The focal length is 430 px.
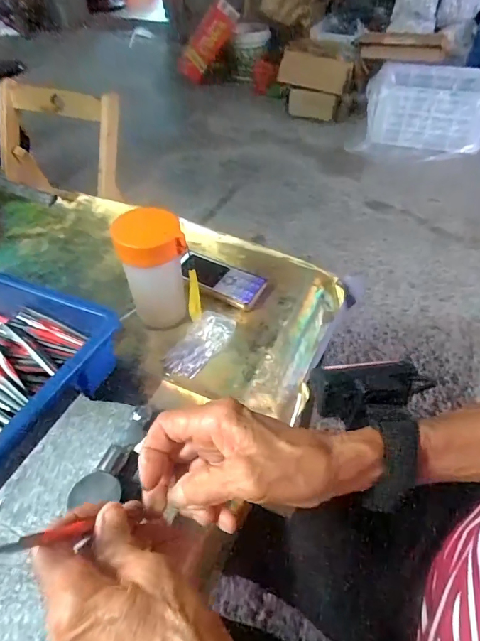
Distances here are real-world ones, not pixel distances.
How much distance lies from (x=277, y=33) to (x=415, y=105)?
1041 millimetres

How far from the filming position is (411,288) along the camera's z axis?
4.316 feet

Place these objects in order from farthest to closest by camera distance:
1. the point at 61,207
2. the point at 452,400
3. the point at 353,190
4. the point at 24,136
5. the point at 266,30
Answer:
1. the point at 266,30
2. the point at 353,190
3. the point at 24,136
4. the point at 452,400
5. the point at 61,207

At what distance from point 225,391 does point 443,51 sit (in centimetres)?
201.1

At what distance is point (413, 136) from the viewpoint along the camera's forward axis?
1.810m

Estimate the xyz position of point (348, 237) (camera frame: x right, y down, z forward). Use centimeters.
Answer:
(37.7, -28.6, 147.3)

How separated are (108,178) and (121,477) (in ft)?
2.993

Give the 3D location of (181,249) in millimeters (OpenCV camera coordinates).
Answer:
(-60, -72, 435)

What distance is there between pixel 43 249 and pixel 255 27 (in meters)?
2.202

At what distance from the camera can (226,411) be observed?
0.809 ft

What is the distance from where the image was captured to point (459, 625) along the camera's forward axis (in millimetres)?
261

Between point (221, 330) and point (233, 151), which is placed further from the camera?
point (233, 151)

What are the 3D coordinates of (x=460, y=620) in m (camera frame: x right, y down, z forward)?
(0.136, 0.185, 0.262)

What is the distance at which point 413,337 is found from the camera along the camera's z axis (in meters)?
1.192

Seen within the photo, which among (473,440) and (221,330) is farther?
(221,330)

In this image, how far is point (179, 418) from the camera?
25.7cm

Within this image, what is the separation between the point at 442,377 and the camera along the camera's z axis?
1.107m

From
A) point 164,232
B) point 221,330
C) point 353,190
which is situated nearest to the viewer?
point 164,232

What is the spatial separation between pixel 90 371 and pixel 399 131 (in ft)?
5.979

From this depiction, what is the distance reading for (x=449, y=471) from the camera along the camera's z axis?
10.78 inches

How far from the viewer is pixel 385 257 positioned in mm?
1378

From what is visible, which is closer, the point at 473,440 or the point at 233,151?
the point at 473,440

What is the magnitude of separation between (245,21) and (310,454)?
2.530 meters
